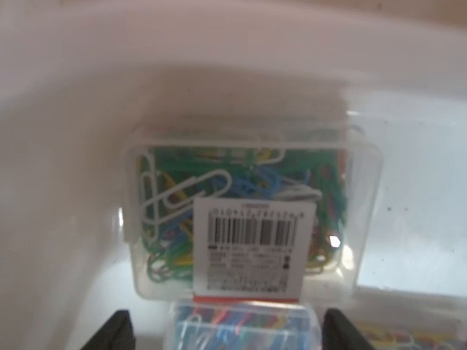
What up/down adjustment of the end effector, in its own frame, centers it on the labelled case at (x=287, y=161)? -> 5.2 cm up
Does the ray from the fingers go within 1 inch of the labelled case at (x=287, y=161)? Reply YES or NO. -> NO
